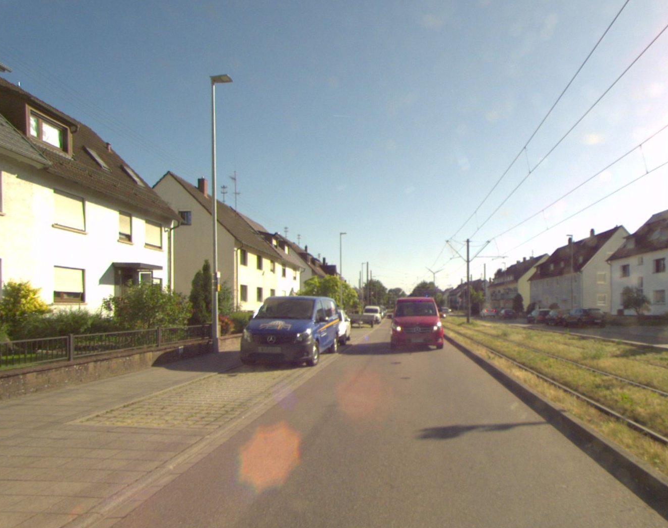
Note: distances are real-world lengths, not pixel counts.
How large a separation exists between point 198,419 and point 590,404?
6204mm

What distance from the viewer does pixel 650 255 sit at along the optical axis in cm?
3847

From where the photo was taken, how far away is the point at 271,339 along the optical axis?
11458mm

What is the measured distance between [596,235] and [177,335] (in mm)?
62508

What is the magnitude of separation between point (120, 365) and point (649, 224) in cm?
5170

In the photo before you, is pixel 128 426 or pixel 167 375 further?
pixel 167 375

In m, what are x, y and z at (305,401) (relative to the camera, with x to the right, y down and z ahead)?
(-0.46, 2.51, 8.28)

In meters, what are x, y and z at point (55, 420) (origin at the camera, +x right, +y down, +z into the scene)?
(-3.85, 2.27, 7.03)

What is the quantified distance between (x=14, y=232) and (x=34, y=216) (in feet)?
3.11

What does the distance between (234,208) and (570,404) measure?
43044mm

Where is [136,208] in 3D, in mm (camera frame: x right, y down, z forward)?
(-8519, -2314, 22609)

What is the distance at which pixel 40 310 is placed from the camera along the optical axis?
51.3ft

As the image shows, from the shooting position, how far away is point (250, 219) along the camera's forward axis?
51.2 metres

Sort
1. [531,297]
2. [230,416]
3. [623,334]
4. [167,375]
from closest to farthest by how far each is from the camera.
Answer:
[230,416] < [167,375] < [623,334] < [531,297]

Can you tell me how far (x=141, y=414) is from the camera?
746 cm

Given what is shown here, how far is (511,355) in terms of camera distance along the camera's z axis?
46.3 feet

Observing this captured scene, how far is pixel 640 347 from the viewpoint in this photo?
1670cm

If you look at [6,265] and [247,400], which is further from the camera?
[6,265]

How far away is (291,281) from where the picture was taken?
50.6 m

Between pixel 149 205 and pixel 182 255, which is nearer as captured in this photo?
pixel 149 205

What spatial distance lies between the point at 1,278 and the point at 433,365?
1316 centimetres

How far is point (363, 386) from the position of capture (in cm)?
932

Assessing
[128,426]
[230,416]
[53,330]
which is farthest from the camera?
[53,330]
